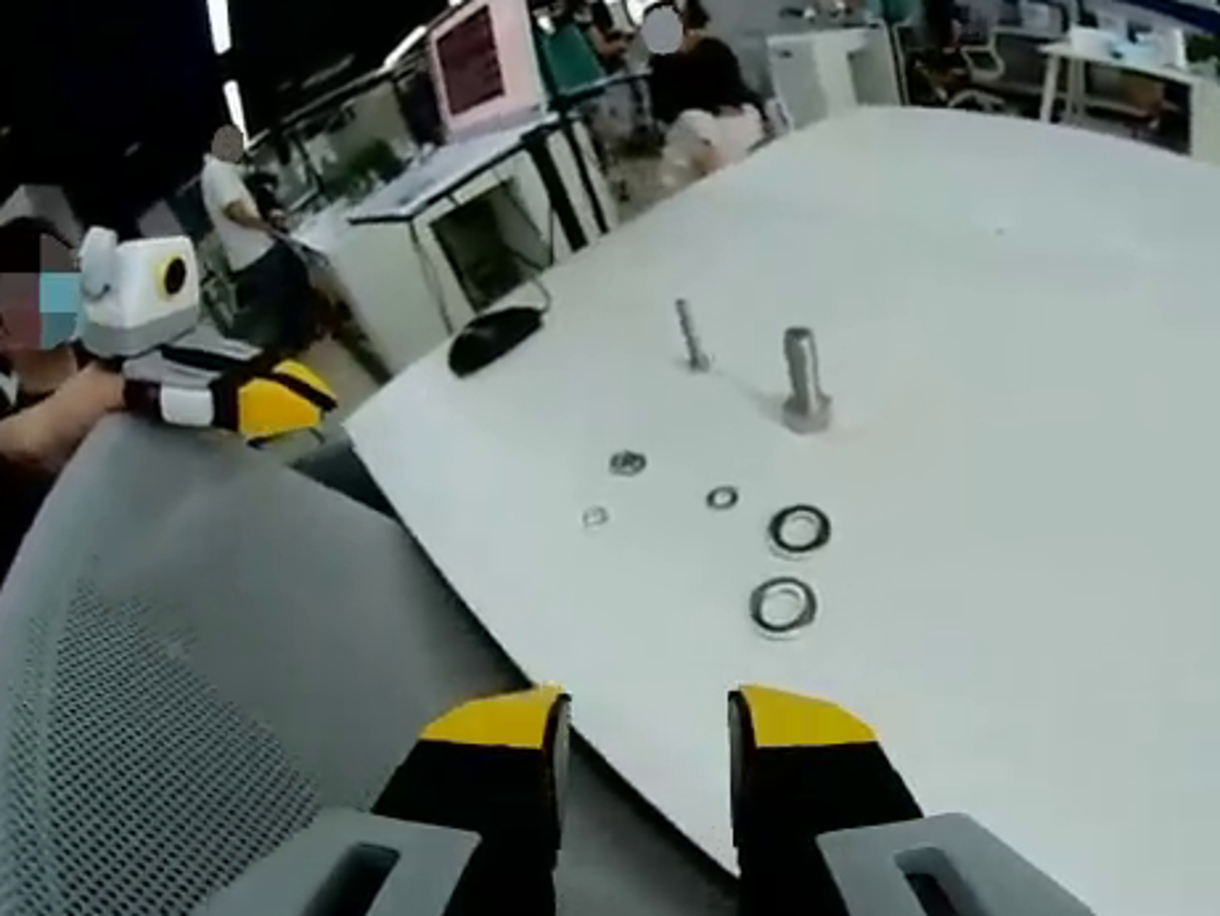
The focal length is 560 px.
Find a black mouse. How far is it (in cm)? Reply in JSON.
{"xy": [493, 334], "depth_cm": 56.7}
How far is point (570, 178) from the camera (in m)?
2.129
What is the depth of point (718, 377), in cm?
42.6
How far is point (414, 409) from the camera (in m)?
0.557
